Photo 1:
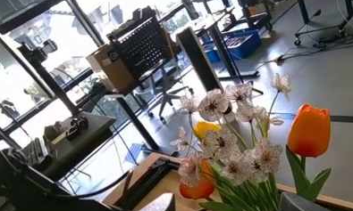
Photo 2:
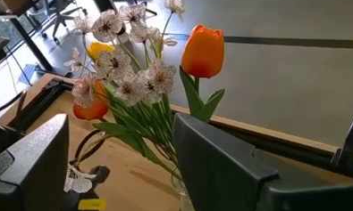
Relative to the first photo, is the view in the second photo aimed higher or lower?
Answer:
lower
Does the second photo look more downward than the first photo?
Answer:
yes
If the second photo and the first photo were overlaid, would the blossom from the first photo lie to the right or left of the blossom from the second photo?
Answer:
right
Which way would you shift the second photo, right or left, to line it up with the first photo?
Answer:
right
